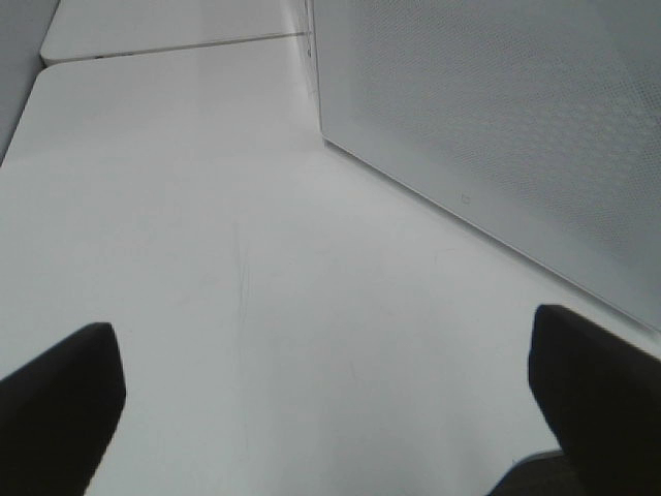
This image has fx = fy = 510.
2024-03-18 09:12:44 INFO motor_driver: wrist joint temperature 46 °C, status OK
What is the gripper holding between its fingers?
Nothing
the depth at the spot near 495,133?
approx. 36.0 centimeters
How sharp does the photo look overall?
The photo looks a little soft and low in detail.
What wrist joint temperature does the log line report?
The log line reports a wrist joint temperature of 46 °C.
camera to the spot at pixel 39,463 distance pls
approx. 8.9 centimeters
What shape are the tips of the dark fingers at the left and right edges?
Rounded
